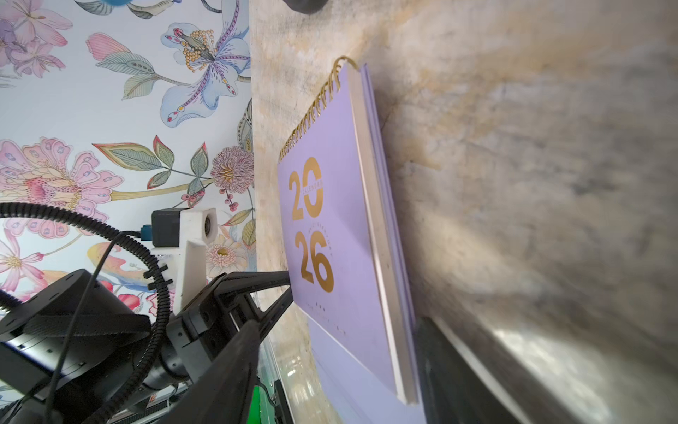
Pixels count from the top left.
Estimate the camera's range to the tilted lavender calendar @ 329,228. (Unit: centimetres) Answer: around 12.8 cm
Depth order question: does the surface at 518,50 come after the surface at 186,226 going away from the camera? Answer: no
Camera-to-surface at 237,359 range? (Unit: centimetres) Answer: around 8.4 cm
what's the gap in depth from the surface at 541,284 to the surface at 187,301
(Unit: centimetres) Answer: around 13.4 cm
